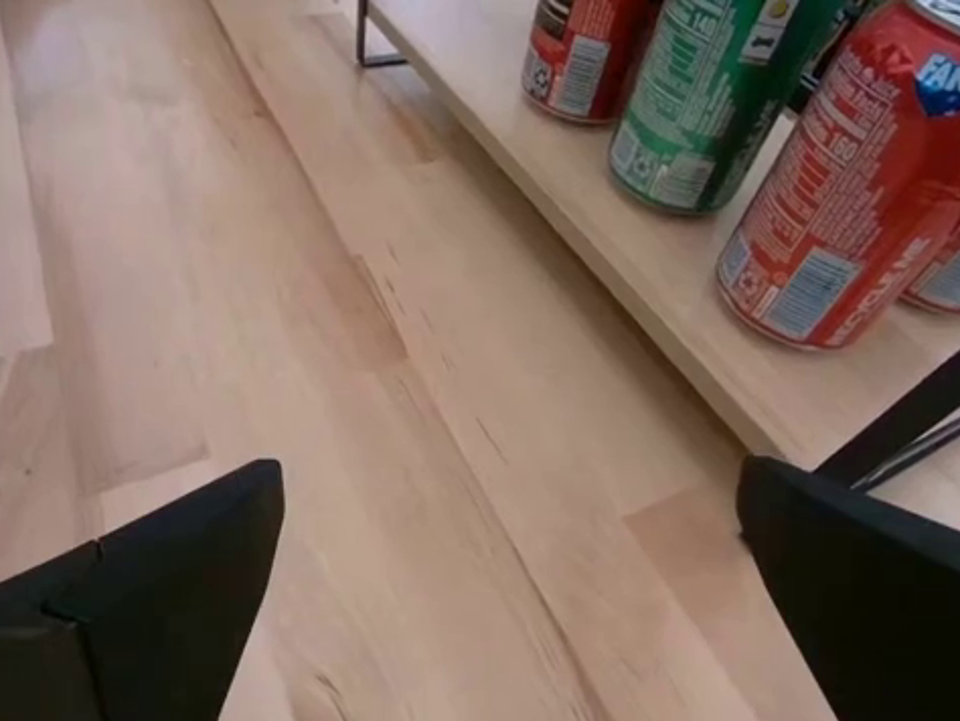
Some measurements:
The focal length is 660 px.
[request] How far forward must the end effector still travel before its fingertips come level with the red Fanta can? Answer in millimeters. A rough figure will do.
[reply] 120 mm
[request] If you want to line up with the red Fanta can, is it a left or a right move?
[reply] Right
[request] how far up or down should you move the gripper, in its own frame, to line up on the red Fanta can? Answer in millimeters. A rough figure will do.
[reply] 38 mm up
